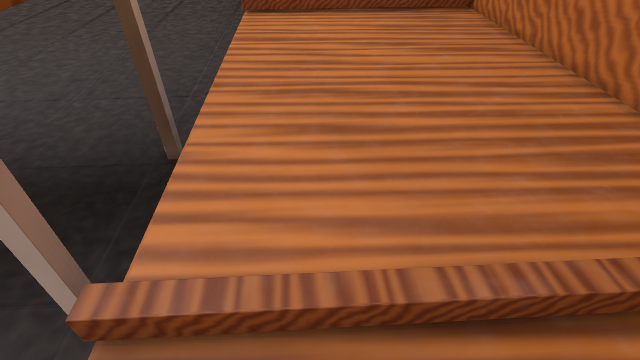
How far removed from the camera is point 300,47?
3.381ft

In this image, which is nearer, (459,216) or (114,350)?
(114,350)

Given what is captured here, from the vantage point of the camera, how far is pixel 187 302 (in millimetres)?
324

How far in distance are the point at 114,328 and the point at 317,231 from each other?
0.244m

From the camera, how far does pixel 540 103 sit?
74.3 cm

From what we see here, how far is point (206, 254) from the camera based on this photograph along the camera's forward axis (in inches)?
16.95

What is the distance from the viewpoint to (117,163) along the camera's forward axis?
1.355 m

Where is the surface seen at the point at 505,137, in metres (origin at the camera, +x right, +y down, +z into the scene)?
(0.345, -0.079, 0.638)

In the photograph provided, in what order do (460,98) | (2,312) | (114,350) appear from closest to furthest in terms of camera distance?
1. (114,350)
2. (460,98)
3. (2,312)

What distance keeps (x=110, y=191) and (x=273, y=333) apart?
1125mm

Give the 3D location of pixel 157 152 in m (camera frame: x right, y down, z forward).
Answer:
(-0.668, -0.113, 1.413)

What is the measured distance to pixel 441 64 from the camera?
3.020 feet

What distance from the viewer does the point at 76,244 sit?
1.037m

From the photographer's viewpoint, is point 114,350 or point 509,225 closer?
point 114,350

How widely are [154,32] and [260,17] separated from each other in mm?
1847

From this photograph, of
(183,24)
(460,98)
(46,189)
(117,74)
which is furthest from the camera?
(183,24)

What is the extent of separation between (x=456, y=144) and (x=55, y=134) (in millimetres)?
1690

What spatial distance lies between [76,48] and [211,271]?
274.9 cm

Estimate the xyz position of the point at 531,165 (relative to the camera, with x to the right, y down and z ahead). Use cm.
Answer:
(35.2, -2.4, 57.1)

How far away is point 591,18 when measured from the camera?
0.817 m

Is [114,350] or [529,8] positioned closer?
[114,350]

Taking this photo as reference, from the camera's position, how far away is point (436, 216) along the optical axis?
480mm

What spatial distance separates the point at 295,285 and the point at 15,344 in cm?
87.8
